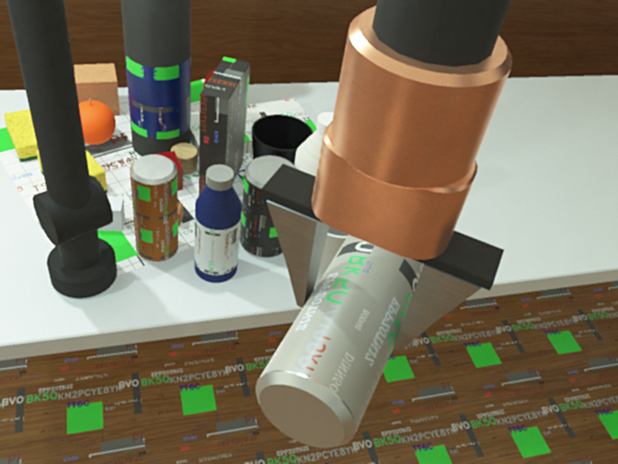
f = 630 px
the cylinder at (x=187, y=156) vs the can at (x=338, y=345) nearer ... the can
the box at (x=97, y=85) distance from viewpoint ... 95.4 cm
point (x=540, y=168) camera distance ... 105.1 cm
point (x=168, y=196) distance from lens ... 72.1 cm
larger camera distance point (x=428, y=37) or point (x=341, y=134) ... point (x=341, y=134)
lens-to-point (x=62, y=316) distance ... 71.2 cm
